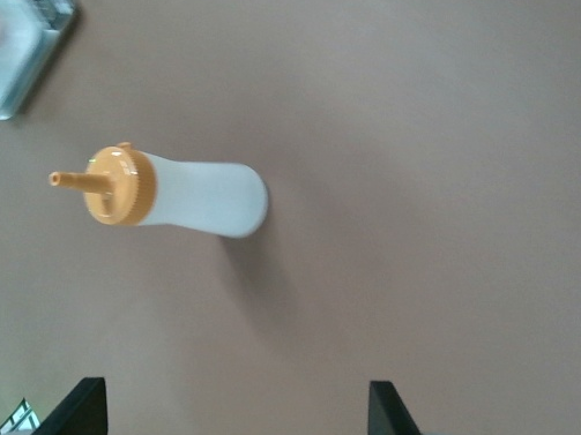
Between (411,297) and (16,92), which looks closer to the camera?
(411,297)

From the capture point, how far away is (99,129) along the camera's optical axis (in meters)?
0.542

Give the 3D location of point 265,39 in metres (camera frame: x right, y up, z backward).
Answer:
(-0.025, 0.172, -0.434)

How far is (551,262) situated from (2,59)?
0.682 meters

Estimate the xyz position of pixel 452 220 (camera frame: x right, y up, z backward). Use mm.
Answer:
(121, -3, -341)

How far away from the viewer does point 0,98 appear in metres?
0.591

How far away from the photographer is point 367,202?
0.374 meters

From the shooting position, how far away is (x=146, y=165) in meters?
0.296

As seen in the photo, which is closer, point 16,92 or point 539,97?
point 539,97

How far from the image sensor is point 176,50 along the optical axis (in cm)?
48.9

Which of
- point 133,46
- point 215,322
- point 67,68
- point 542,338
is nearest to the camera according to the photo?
point 542,338

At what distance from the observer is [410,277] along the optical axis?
1.157 feet

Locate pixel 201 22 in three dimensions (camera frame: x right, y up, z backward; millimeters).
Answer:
(-95, 208, -474)

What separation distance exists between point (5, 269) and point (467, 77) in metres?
0.639

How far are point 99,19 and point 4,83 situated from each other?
166 millimetres

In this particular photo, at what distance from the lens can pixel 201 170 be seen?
1.176 ft

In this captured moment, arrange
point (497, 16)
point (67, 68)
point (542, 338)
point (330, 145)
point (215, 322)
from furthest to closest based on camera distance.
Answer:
point (67, 68) → point (215, 322) → point (330, 145) → point (497, 16) → point (542, 338)

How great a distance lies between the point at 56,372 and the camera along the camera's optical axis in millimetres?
554

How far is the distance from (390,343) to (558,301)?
0.396ft

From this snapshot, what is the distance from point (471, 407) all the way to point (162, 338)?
12.07 inches

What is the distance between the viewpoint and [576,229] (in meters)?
0.304

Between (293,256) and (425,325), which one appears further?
(293,256)

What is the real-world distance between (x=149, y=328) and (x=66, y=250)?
174mm
